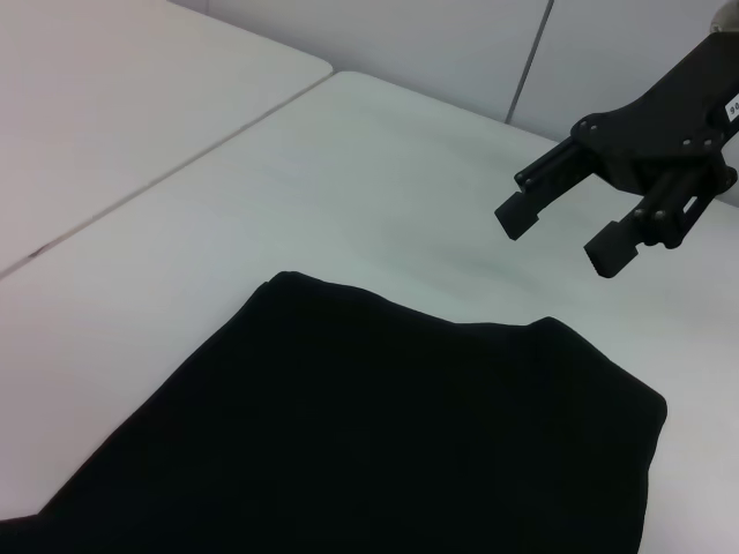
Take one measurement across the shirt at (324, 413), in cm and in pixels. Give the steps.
Actual size ≈ 30.5 cm
Edge pixels: (133, 413), (665, 413)
Apparent size = 665 − 133 = 532 px
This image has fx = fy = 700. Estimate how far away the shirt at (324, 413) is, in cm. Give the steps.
Distance = focal length × actual size / apparent size = 700 × 30.5 / 532 = 40.1 cm
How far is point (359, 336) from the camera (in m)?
0.422
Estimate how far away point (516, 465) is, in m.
0.369
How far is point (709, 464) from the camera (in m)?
0.414
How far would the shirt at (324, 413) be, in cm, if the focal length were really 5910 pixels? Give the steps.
Distance = focal length × actual size / apparent size = 5910 × 30.5 / 532 = 338.8 cm
